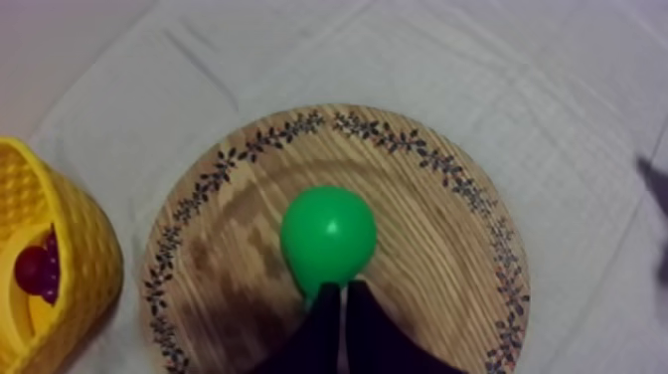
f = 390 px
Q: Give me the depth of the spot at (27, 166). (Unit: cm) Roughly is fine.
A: 29 centimetres.
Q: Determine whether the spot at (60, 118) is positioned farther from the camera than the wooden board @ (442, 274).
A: Yes.
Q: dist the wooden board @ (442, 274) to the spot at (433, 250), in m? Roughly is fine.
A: 0.02 metres.
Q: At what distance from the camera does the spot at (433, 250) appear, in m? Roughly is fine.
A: 0.30 metres.
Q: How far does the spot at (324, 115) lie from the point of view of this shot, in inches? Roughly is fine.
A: 13 inches.
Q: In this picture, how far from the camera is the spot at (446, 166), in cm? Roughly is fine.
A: 31 centimetres.
